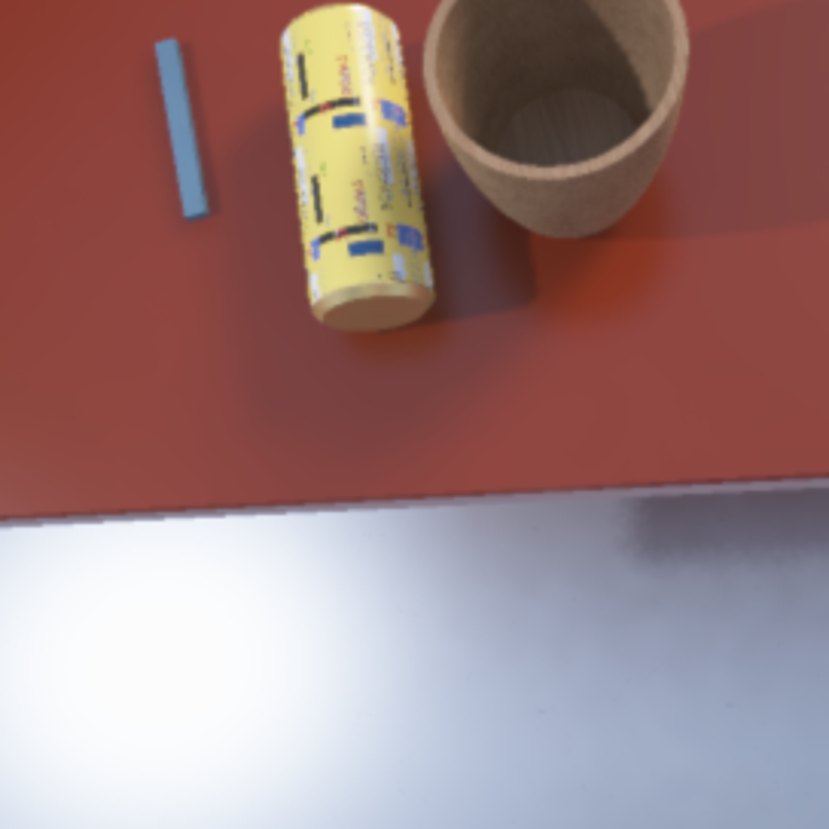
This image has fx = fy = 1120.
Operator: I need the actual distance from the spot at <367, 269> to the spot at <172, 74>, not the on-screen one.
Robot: 16.9 cm
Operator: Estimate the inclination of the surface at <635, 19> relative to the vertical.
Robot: 5 degrees
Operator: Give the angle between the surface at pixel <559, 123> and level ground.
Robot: 0 degrees
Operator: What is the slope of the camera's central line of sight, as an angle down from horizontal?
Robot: 73 degrees
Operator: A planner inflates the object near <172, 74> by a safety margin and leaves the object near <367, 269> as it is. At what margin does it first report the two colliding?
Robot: 5.4 cm
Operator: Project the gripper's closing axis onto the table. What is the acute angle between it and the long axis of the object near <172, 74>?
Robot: 77 degrees
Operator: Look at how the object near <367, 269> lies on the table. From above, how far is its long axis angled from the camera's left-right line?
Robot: 83 degrees
